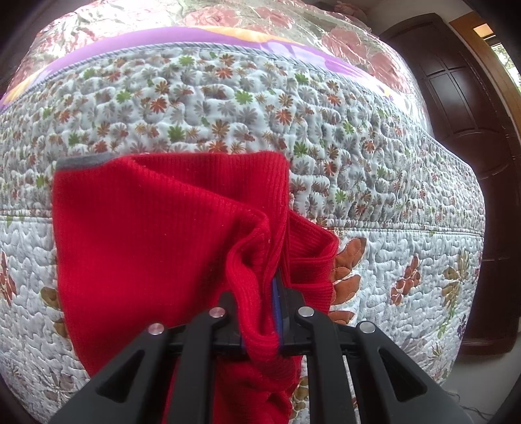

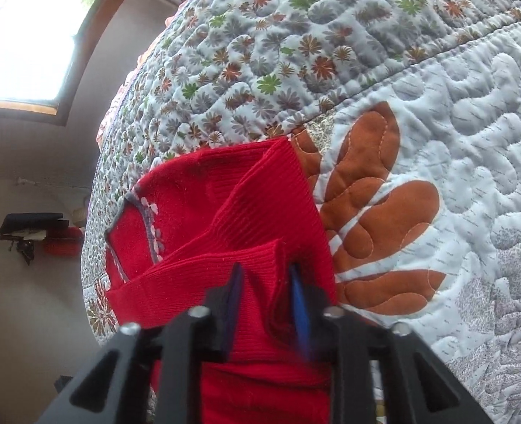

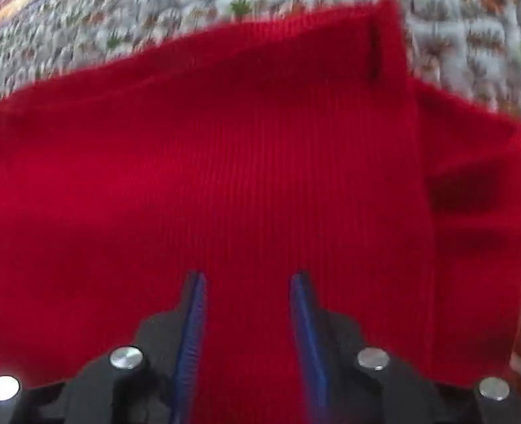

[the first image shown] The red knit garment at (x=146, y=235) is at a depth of 110 mm.
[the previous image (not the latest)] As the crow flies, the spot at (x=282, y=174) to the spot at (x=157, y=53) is 180 mm.
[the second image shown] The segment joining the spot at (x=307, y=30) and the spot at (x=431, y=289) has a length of 156 mm.
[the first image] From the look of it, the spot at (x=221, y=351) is 66 mm from the camera.
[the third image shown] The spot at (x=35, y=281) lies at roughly 243 mm from the camera.
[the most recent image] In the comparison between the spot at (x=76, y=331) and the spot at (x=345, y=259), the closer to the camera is the spot at (x=345, y=259).
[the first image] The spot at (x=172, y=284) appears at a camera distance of 114 mm.
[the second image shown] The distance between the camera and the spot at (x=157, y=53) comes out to 160 mm.
